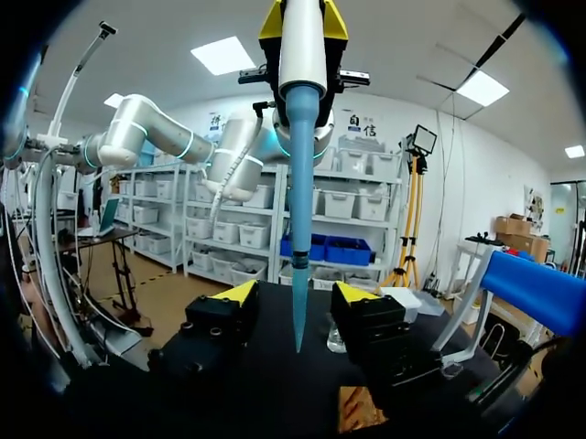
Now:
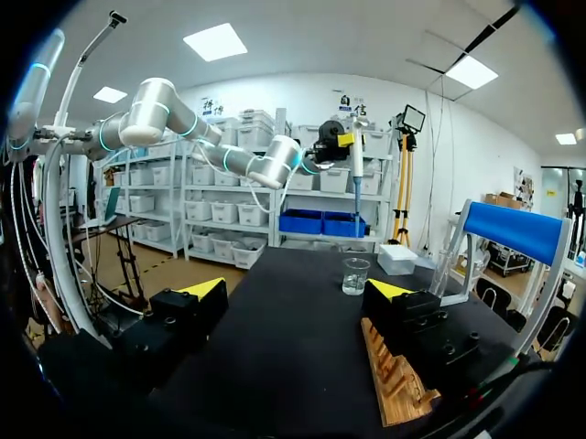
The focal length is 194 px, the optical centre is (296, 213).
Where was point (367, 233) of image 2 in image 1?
[372, 261]
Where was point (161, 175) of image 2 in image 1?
[165, 188]
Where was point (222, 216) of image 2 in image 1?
[222, 235]
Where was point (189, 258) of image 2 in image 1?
[188, 274]
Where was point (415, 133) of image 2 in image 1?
[425, 155]
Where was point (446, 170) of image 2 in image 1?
[456, 193]
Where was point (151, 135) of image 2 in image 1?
[124, 158]
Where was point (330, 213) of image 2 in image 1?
[334, 238]
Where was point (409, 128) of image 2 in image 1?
[420, 150]
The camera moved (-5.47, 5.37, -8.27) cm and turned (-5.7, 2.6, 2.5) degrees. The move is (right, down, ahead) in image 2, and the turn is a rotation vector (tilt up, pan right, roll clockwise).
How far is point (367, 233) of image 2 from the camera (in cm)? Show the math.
Same point in image 1: (372, 261)
Lens distortion: too large to triangulate
Estimated depth ~ 192.5 cm
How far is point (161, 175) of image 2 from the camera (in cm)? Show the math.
Same point in image 1: (165, 188)
Lens distortion: too large to triangulate
Estimated depth ~ 204.6 cm
